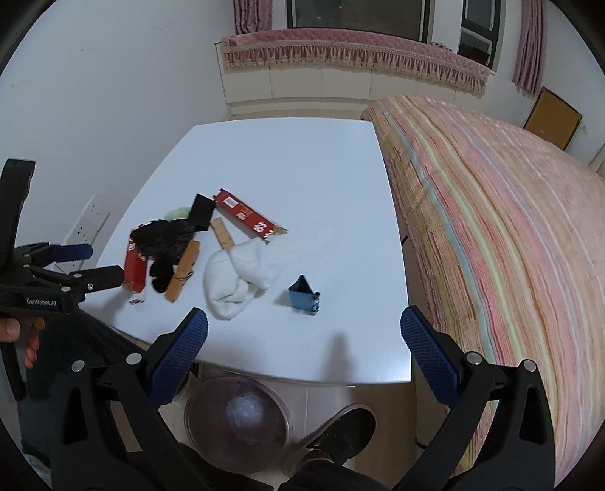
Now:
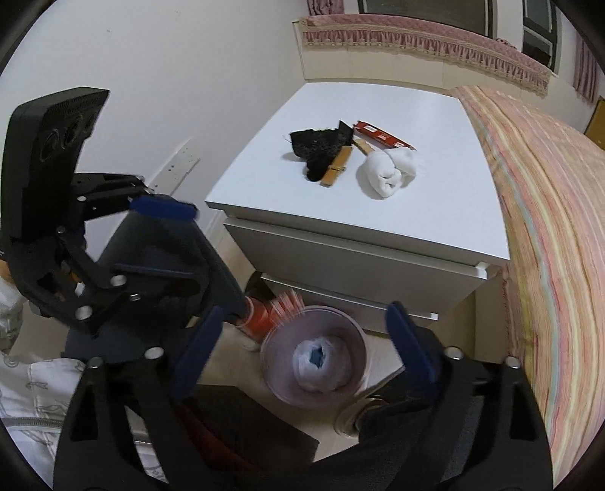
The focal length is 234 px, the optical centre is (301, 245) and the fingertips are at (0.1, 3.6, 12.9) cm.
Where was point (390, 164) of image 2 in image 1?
[231, 276]
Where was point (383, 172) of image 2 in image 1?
[217, 294]
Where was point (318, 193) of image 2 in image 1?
[162, 311]
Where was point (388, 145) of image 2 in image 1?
[248, 227]
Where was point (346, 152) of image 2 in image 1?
[192, 250]
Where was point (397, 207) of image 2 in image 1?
[245, 330]
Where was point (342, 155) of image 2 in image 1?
[188, 256]
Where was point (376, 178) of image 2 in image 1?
[210, 301]
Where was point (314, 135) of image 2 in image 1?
[157, 230]
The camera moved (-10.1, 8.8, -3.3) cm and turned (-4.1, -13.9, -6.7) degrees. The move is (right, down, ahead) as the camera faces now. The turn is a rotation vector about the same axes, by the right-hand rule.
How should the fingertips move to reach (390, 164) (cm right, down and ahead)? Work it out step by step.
Same point in image 1: (231, 276)
Lens distortion: too large to triangulate
Depth ~ 20.8 cm
Right of the camera ~ 8.7 cm
Down from the camera ~ -8.0 cm
Offset = (right, down, depth) - fingertips = (8.7, -8.0, 20.8) - (0.1, 3.6, 12.9) = (8.6, -11.6, 7.9) cm
Would closing now pinch that exact spot? no
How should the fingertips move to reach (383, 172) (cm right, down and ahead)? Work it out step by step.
Same point in image 1: (217, 294)
Lens distortion: too large to triangulate
Depth ~ 20.5 cm
Right of the camera ~ 7.8 cm
Down from the camera ~ -6.9 cm
Offset = (right, down, depth) - fingertips = (7.8, -6.9, 20.5) - (0.1, 3.6, 12.9) = (7.7, -10.5, 7.6) cm
Would closing now pinch that exact spot? no
